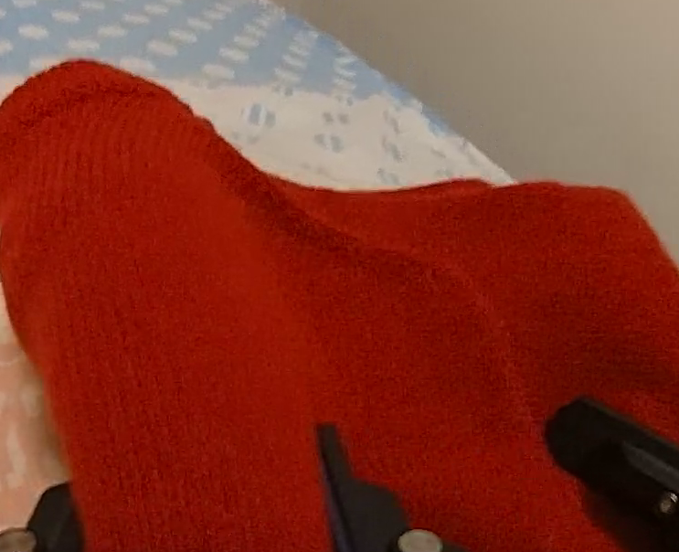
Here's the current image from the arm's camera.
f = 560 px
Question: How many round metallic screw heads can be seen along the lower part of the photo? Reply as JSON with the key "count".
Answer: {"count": 3}

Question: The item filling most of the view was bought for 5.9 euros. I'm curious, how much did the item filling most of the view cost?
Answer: It cost 5.9 euros.

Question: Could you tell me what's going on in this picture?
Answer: A red knitted piece of clothing or fabric lies over a patterned blue, white and peach surface, with black gripper parts reaching in from the bottom and right.

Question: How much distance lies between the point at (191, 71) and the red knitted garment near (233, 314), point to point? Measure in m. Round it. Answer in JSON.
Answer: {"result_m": 0.38}

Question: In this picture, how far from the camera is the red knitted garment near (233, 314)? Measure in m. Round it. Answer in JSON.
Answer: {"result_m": 0.10}

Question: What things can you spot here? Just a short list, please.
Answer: Red knitted fabric, patterned cloth-like surface, black gripper parts, plain greyish background

